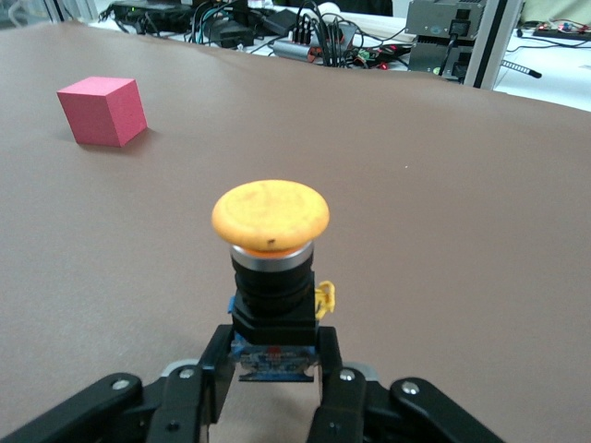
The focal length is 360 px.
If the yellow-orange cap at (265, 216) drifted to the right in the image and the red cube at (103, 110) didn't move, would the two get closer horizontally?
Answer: No
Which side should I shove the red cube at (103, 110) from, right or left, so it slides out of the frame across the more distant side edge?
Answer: Left
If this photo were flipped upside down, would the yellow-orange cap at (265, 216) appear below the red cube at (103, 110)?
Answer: No
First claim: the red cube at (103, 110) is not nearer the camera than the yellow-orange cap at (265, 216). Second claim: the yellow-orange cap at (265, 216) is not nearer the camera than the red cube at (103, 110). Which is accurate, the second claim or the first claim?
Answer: The first claim
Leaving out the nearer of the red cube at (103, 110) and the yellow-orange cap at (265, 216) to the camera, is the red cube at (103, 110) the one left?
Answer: Yes
